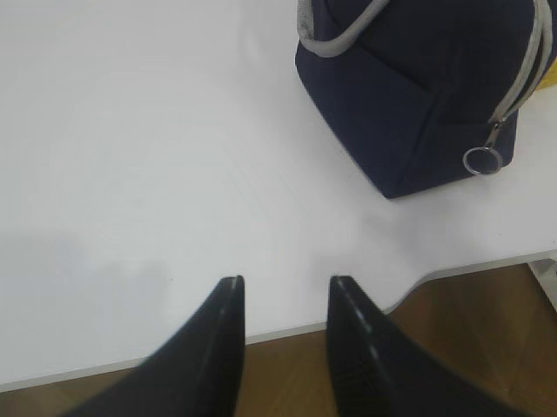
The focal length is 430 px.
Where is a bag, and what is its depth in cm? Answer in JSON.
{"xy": [420, 84], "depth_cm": 32.6}
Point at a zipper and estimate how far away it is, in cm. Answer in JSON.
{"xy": [519, 93], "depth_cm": 32.3}
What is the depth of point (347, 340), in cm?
9.4
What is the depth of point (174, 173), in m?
0.445
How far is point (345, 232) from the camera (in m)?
0.398
